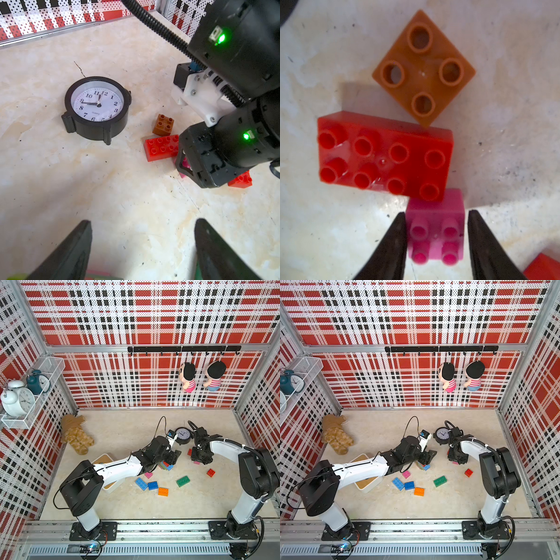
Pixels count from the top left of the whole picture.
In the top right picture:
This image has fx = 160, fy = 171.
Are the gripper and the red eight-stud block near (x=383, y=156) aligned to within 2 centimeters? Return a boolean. False
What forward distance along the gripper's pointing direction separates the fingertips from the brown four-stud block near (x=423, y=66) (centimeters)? Along where the gripper points, the separation between its tips and the brown four-stud block near (x=423, y=66) is 0.7 centimeters.
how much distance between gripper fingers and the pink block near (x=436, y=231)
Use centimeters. The pink block near (x=436, y=231) is located 1.1 centimeters from the end effector's fingertips.
